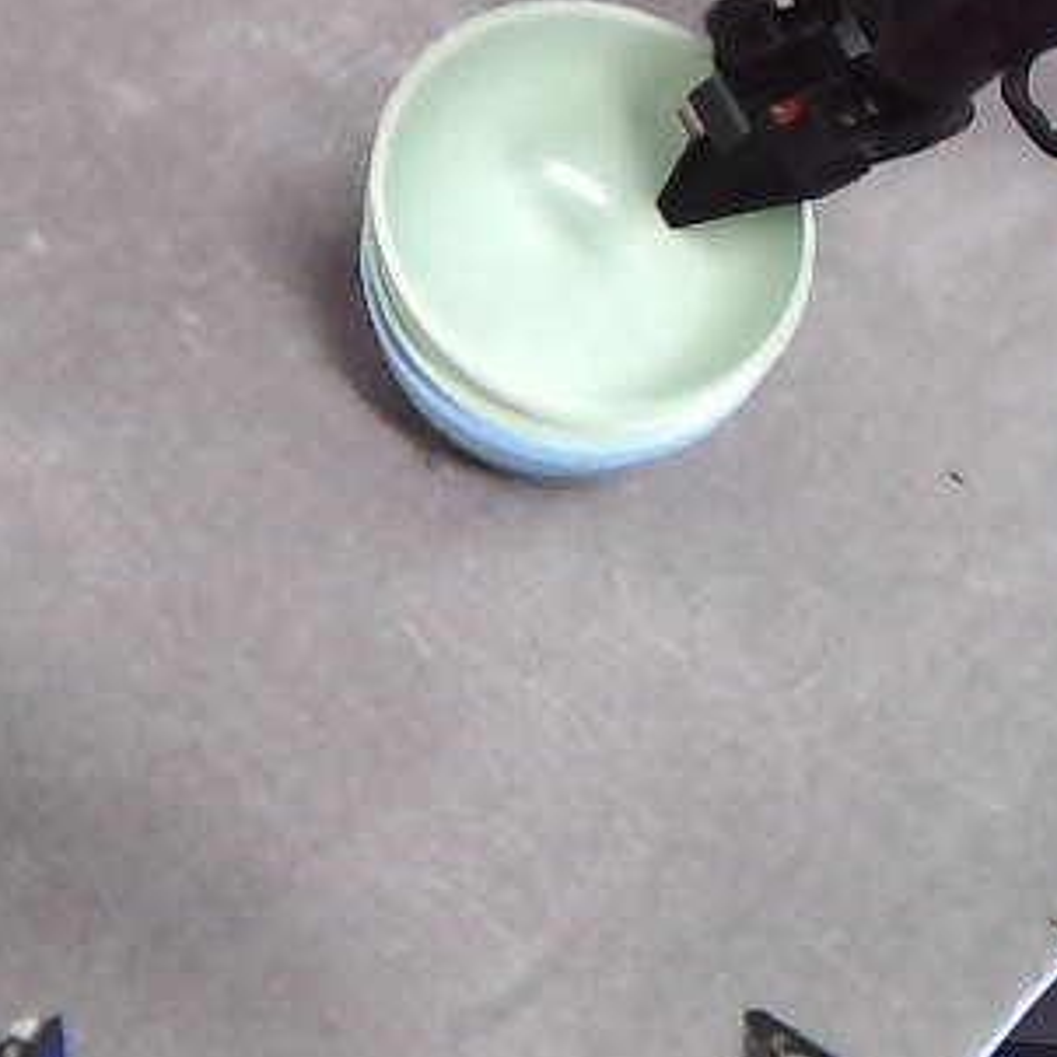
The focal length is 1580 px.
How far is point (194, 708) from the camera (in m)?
0.496
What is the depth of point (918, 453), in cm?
56.3
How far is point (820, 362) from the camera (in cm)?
57.5
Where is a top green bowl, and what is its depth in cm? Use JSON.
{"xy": [526, 145], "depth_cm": 52.0}
